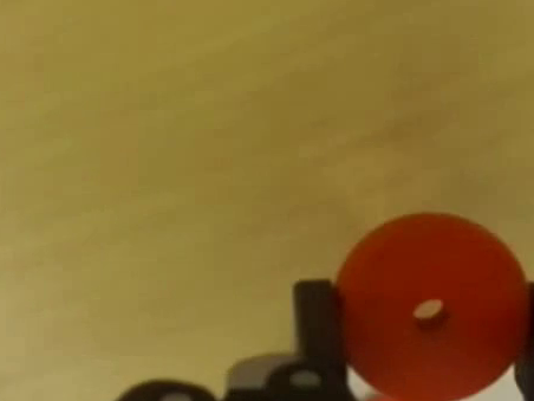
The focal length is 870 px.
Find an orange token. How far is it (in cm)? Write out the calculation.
Position in the image: (430, 254)
Endpoints: (398, 218), (468, 398)
Span in the image = sqrt((468 - 398)**2 + (398 - 218)**2) = 193 px
Physical span ~ 3.7 cm
Distance from the camera = focal length * physical span / span in the image = 870 * 3.7 / 193 = 16.7 cm
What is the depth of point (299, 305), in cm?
15.7
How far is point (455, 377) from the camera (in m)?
0.162
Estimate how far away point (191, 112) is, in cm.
19.2
